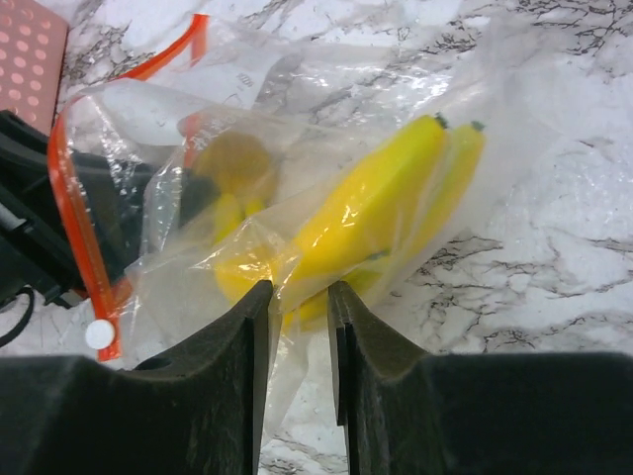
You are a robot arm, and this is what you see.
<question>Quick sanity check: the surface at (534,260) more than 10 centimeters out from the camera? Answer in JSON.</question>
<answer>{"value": true}</answer>
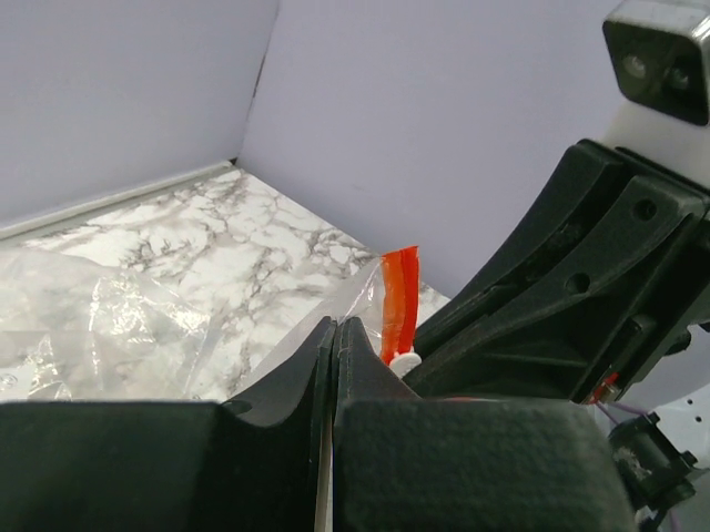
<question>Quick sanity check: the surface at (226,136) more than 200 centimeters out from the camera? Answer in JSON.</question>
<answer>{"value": false}</answer>
